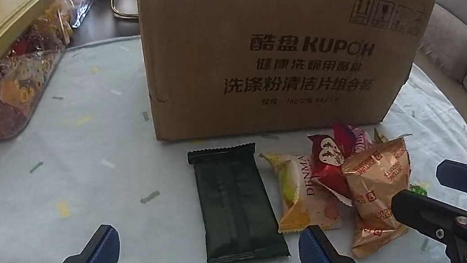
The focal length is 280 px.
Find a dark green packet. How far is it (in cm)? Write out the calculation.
Position in the image: (238, 215)
Edges: (201, 210), (268, 198)
Span in pixels = sqrt((268 - 201)^2 + (210 - 198)^2) = 68 px
Real span: about 4.6 cm
Depth = focal length * real span / span in pixels = 280 * 4.6 / 68 = 18.9 cm
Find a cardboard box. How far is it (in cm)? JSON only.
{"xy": [262, 35], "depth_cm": 16.0}
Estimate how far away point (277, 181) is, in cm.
20.4
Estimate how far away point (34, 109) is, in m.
0.26
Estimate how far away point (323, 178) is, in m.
0.16
